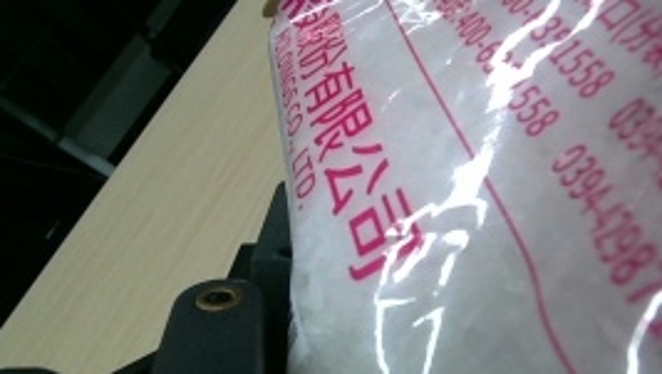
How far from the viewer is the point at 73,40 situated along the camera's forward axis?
170.0 cm

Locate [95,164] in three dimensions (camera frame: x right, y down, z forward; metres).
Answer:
(-0.677, -0.062, 1.607)

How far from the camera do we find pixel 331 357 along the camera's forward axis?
0.073m

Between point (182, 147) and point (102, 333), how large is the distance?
14.9 centimetres

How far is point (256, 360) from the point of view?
0.068 metres

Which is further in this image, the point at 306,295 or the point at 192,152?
the point at 192,152

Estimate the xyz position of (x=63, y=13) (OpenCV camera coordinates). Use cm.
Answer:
(-78.3, -50.7, 166.1)

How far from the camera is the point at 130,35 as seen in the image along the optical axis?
5.610ft

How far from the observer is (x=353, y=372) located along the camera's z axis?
0.230 ft

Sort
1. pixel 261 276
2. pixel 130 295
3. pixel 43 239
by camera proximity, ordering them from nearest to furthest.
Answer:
pixel 261 276 → pixel 130 295 → pixel 43 239

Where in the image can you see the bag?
(586,229)

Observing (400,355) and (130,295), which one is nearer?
(400,355)

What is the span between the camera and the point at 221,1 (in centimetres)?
116.9

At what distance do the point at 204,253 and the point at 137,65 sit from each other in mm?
1472

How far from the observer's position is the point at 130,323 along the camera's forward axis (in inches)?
13.12

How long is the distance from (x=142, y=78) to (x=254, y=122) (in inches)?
55.71

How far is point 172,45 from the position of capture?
3.757 ft

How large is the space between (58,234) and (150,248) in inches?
67.75
